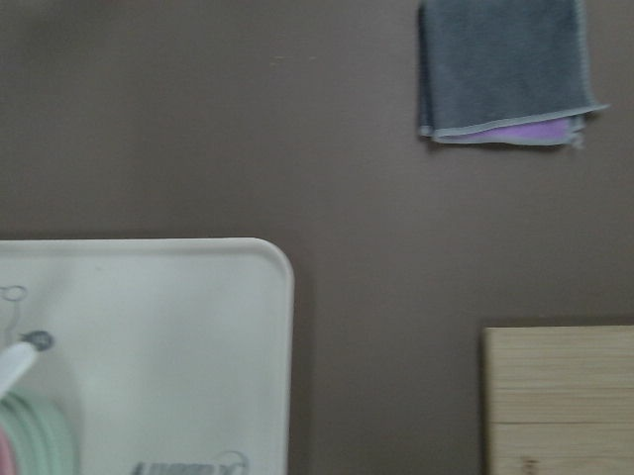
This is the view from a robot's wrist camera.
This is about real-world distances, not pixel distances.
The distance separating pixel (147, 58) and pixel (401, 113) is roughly 22.4 cm.
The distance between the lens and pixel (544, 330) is 31.8 cm.
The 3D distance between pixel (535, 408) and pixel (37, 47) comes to 49.9 cm.
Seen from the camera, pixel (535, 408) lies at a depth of 30.9 cm.
